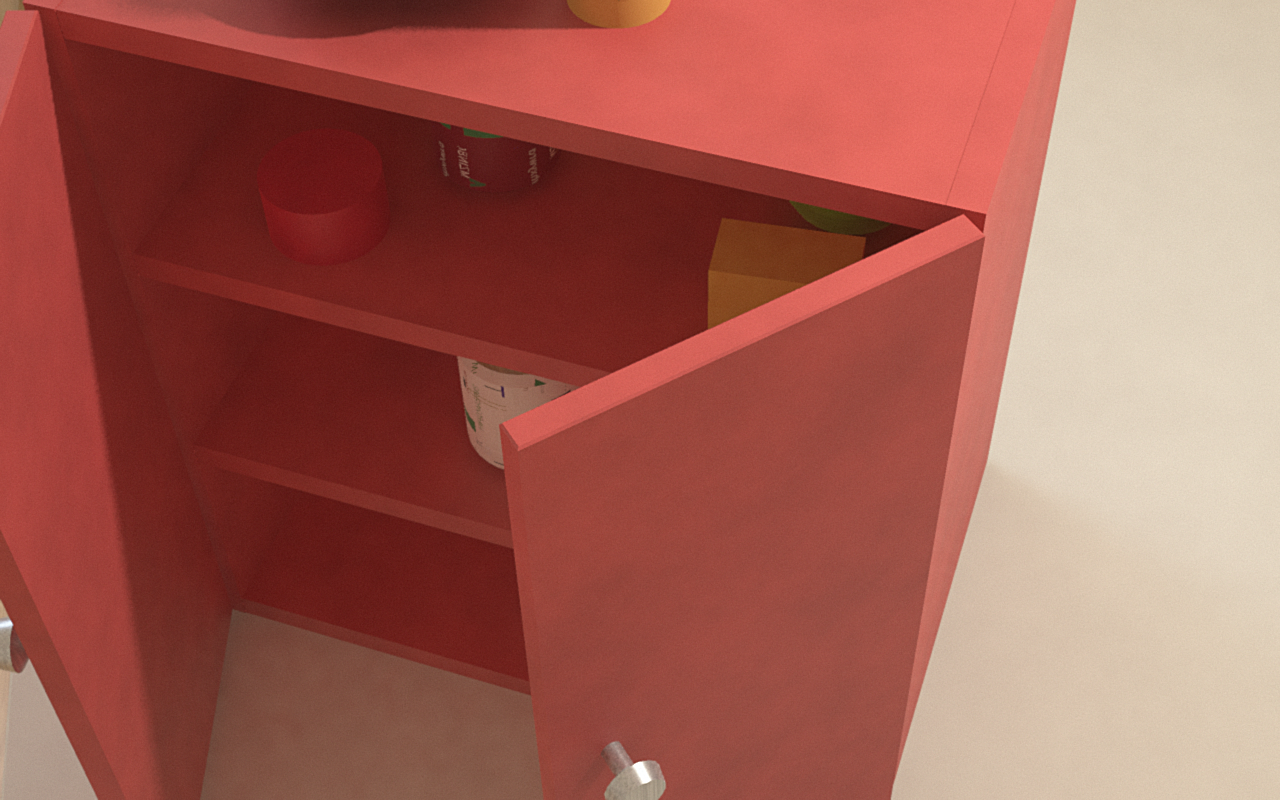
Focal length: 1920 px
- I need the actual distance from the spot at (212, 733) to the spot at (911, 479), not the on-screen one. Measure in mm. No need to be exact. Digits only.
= 502
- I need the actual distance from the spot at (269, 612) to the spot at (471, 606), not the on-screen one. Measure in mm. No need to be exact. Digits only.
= 125
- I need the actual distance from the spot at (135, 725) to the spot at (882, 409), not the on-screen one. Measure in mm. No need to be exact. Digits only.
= 432
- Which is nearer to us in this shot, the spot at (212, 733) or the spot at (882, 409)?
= spot at (882, 409)
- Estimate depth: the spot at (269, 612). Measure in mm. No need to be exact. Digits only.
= 1175
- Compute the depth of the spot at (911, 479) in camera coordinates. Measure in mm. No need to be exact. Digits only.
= 831
